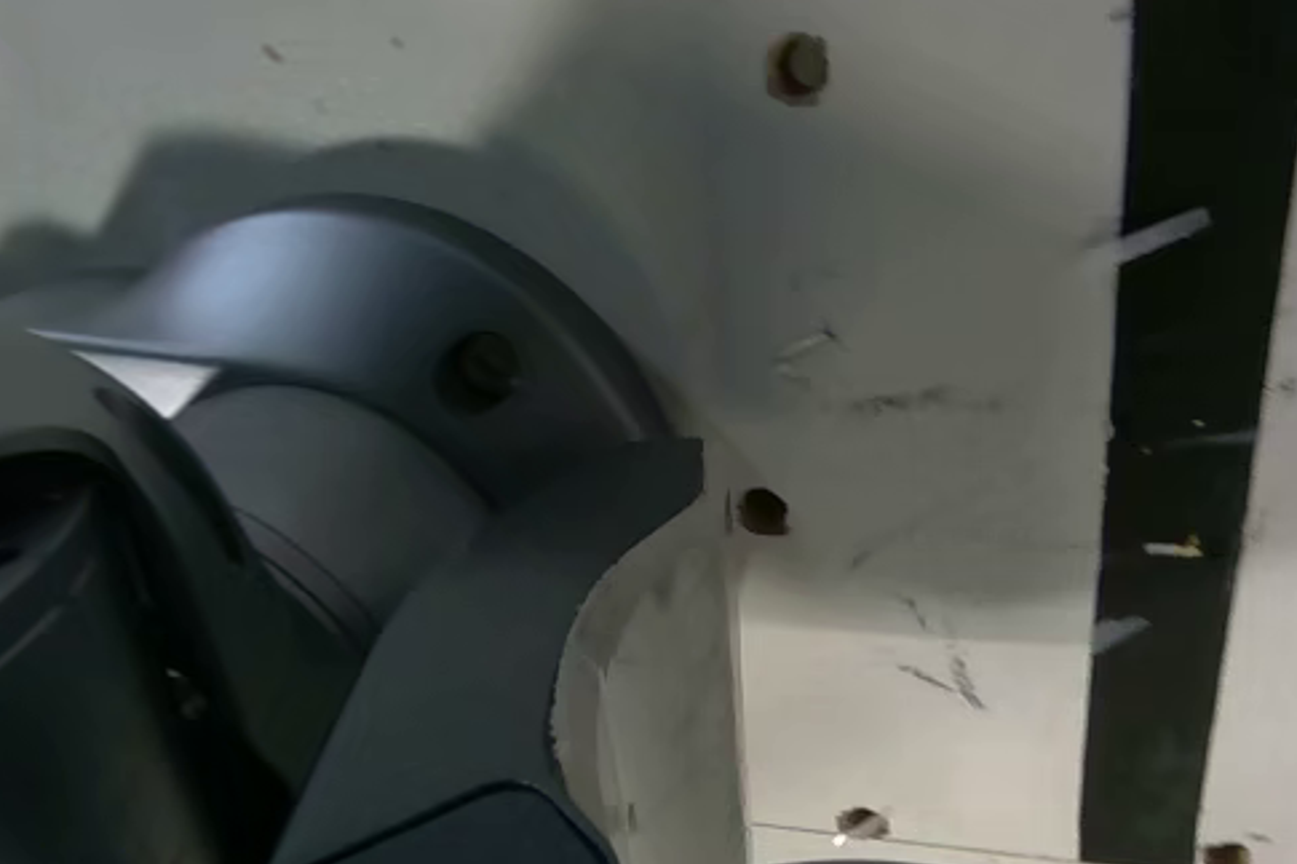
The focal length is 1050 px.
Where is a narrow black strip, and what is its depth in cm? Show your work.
Location: (1196, 386)
Edge pixels: (1113, 374), (1264, 397)
Apparent span = sqrt((1264 - 1113)^2 + (397 - 374)^2) = 153 px
Physical span: about 2.0 cm
Distance from the camera = focal length * physical span / apparent span = 1050 * 2.0 / 153 = 13.7 cm
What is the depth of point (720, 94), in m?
0.142
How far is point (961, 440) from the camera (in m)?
0.159
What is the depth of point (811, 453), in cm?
16.7
